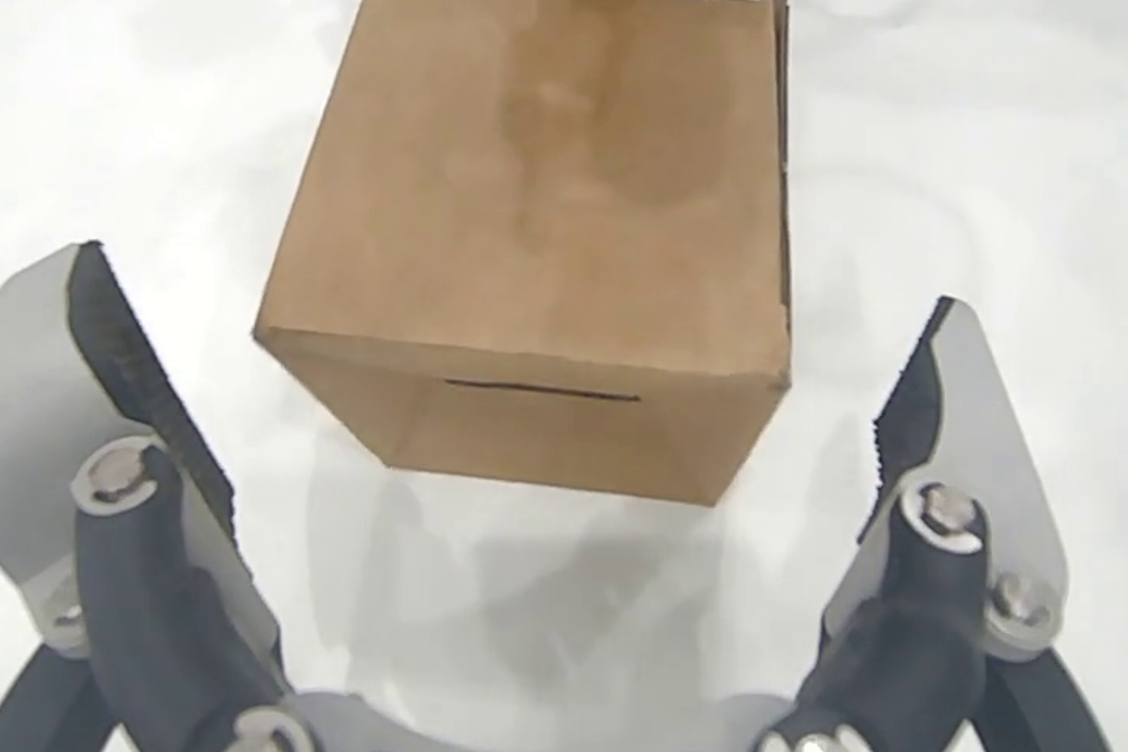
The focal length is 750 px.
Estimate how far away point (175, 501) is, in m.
0.077
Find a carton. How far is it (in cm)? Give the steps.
Position in the image: (547, 180)
Opposite edges: (299, 184), (787, 225)
Apparent span = sqrt((787 - 299)**2 + (225 - 184)**2) = 490 px
Actual span ~ 7.8 cm
Distance from the camera = focal length * actual span / apparent span = 750 * 7.8 / 490 = 11.9 cm
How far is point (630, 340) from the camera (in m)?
0.104
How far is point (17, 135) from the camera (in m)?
0.242
